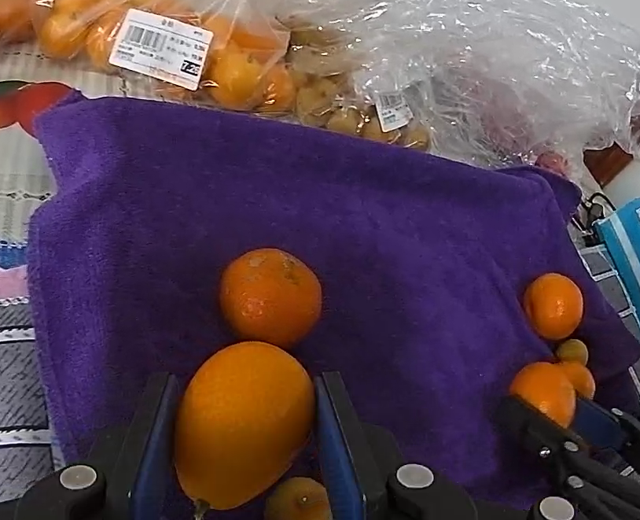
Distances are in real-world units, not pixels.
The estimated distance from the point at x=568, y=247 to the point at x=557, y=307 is 7.8 centimetres.
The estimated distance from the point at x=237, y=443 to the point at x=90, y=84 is 23.1 centimetres.
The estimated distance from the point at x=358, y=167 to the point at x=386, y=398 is 12.8 centimetres.
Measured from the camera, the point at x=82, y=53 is 24.0 centimetres away.
